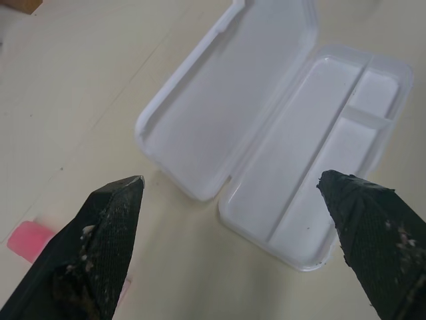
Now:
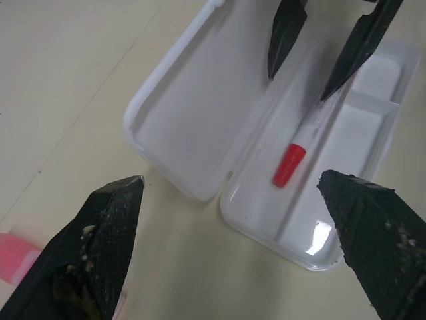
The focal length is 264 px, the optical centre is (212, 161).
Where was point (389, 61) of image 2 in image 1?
[386, 78]
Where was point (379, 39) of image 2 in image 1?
moved
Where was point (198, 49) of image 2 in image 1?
[202, 67]
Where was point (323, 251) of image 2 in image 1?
[311, 252]
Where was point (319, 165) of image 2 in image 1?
[313, 171]
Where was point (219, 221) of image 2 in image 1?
[218, 220]
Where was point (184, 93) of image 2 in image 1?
[188, 105]
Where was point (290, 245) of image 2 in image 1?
[281, 245]
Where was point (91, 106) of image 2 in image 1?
[109, 109]
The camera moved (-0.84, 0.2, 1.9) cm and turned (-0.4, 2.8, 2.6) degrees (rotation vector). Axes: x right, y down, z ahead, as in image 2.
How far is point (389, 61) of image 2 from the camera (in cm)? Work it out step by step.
Same point in image 1: (386, 78)
Lens distortion: small
Corrected for the turn = (386, 78) rotated by (0.4, -2.8, -2.6) degrees = (365, 71)
Parallax in x = 365 − 389 = -24 px
Pixels from centre = 365 − 212 = 153 px
Depth = (focal length × move right − pixels from centre × move ahead) ÷ parallax = (264 × (-0.84) − 153 × 1.9) ÷ (-24) = (-221.76 − 290.7) ÷ (-24) = -512.46 ÷ (-24) = 21.4 cm
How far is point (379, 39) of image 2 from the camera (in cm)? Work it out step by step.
Same point in image 1: it moved, so can't triangulate
Estimated depth ≈ 15.5 cm
